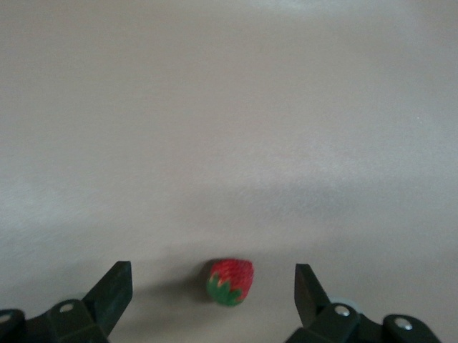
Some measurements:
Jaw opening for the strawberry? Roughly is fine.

Roughly 3 cm.

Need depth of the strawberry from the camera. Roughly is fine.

Roughly 18 cm.

